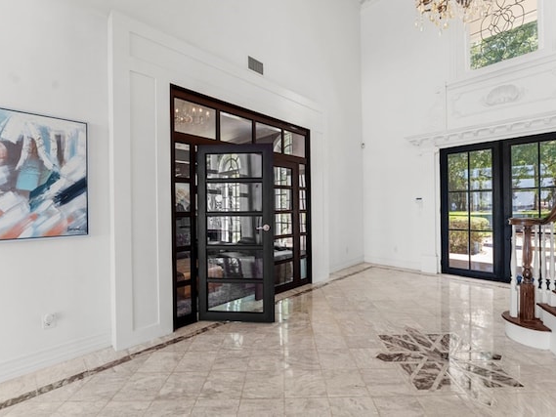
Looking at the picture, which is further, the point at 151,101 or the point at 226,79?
the point at 226,79

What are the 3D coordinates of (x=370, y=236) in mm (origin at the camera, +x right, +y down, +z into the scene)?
(2140, 650, 7218)

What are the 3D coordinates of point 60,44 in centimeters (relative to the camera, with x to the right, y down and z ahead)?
(-193, -146, 286)

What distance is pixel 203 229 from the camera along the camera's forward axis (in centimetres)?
384

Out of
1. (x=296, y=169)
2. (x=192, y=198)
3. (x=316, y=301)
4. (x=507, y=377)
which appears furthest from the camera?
(x=296, y=169)

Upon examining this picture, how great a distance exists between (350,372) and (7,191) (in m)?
3.13

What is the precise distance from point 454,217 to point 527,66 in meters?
2.75

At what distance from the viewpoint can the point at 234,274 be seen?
3.91 m

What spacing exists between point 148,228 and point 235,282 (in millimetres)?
1221

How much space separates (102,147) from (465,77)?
6067 millimetres

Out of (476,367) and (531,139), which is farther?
(531,139)

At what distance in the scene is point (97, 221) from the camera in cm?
310

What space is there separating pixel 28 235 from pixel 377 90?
22.3ft

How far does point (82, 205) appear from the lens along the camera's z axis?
2986 millimetres

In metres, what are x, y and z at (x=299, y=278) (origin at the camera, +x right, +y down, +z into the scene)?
(0.37, 1.20, 5.41)

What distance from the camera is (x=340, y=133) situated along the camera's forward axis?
21.8 feet

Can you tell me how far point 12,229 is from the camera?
8.54ft

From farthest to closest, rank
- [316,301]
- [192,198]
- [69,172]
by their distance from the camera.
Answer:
[316,301] > [192,198] > [69,172]

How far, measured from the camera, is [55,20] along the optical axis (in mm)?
2835

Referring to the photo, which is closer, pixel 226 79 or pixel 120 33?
pixel 120 33

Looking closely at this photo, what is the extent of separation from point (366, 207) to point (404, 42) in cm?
360

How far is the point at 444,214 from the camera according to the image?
6.12 metres

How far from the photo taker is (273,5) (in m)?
4.93
